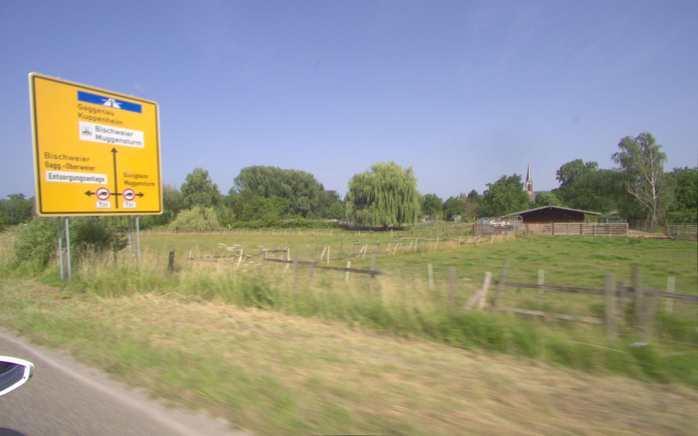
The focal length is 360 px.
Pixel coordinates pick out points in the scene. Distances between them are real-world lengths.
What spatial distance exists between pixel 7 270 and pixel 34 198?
4.63 metres

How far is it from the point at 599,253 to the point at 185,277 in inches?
1178

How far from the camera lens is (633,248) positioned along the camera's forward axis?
34114 millimetres

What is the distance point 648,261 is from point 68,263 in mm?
33056

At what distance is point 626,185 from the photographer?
178 feet

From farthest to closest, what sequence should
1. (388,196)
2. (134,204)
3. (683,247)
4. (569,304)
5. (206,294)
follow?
1. (388,196)
2. (683,247)
3. (569,304)
4. (134,204)
5. (206,294)

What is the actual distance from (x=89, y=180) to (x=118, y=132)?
1.58 metres

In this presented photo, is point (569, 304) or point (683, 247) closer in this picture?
point (569, 304)

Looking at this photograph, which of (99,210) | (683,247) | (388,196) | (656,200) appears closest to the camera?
(99,210)

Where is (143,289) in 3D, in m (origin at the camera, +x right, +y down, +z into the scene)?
(-5.00, 1.50, 8.65)

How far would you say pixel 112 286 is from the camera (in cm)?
836

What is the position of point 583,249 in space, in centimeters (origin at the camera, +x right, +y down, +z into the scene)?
(2222, 225, 3386)

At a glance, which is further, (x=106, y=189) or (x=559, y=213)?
(x=559, y=213)

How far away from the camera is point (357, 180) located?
235 ft

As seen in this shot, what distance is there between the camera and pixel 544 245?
1488 inches

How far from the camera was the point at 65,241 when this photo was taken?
38.9ft

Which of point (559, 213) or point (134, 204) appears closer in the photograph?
point (134, 204)

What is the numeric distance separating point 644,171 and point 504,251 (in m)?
35.6

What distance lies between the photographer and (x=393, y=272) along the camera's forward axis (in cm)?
2026

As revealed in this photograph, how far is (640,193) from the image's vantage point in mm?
52231

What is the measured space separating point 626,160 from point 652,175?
14.4ft

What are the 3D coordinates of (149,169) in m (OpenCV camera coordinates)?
(-6.18, -1.64, 11.03)

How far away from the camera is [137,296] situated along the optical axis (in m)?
8.46
